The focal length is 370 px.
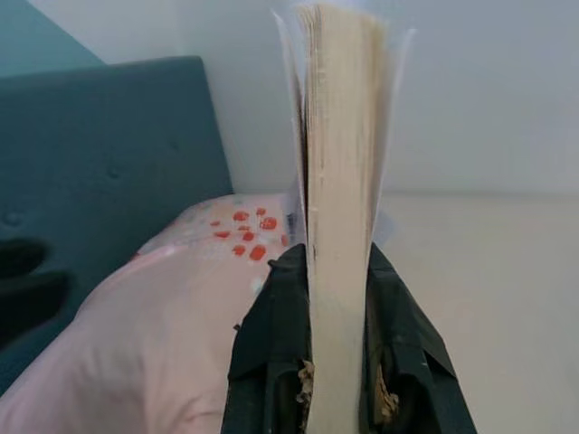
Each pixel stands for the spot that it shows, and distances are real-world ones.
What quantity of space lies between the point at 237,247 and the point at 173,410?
29.7 centimetres

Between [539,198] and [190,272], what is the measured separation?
0.820m

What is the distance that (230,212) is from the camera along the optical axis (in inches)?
30.03

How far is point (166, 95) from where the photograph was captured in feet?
2.930

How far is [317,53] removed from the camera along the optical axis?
0.095 meters

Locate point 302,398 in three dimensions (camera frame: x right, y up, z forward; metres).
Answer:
(0.002, -0.033, 0.066)

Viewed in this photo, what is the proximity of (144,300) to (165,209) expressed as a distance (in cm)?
39.0

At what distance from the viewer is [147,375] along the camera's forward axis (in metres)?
0.428

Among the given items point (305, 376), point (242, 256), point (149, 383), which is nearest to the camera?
point (305, 376)

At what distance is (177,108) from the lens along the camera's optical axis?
36.59 inches

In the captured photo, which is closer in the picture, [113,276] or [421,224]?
[113,276]

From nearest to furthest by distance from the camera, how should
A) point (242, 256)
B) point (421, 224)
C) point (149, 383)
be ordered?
point (149, 383), point (242, 256), point (421, 224)

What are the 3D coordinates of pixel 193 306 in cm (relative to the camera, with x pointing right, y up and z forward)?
(-13.6, -13.2, 52.3)

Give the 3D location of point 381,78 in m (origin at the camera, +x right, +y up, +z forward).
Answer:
(0.024, 0.036, 0.097)

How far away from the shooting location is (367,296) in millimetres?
79

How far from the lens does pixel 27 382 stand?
0.506 m

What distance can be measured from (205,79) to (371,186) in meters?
1.056

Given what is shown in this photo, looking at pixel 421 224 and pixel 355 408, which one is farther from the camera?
pixel 421 224

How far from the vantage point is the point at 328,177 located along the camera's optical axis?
3.48 inches

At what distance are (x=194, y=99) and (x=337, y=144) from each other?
97.7 cm

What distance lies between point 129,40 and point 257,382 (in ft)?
3.283

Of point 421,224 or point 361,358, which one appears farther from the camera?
point 421,224

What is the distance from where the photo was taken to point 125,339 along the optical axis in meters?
0.478
